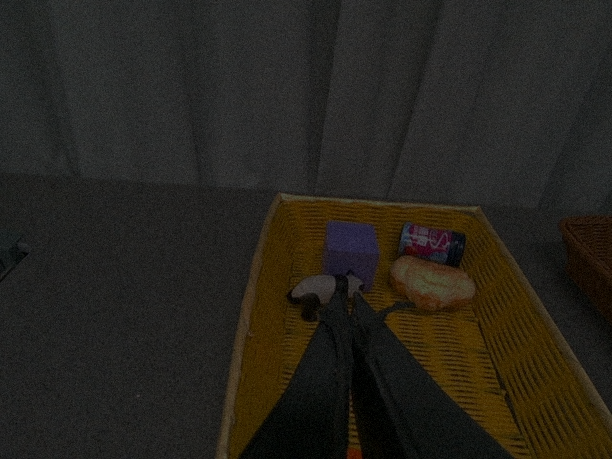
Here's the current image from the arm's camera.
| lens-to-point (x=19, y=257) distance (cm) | 50.3 |
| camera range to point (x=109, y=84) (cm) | 55.8 |
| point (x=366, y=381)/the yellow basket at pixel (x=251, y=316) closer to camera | point (x=366, y=381) |
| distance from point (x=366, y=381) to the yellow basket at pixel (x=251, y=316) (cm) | 27.7 |
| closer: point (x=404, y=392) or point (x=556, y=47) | point (x=404, y=392) |
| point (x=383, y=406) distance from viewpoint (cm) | 6.7 |
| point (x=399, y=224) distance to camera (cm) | 53.0 |
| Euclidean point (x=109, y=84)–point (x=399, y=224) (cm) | 46.8 |
